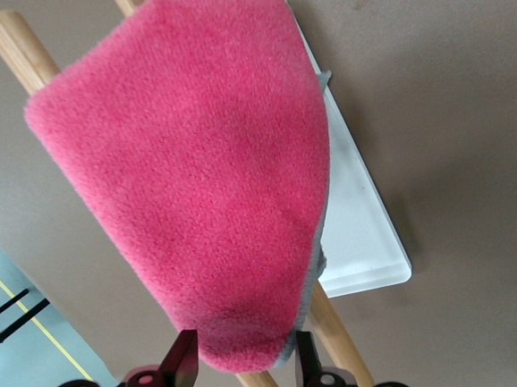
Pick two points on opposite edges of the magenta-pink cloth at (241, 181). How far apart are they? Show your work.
Real span ≈ 12.6 cm
Endpoints: (126, 20), (306, 271)
Span in the image = √((306 - 126)² + (271 - 20)²) = 309 px
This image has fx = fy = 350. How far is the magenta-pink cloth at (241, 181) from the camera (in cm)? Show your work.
Distance = focal length · real span / span in the image = 350 · 12.6 / 309 = 14.3 cm
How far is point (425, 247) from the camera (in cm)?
25.1
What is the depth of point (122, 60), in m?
0.133
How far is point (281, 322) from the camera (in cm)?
15.5
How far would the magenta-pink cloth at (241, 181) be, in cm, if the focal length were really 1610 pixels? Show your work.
Distance = focal length · real span / span in the image = 1610 · 12.6 / 309 = 65.7 cm
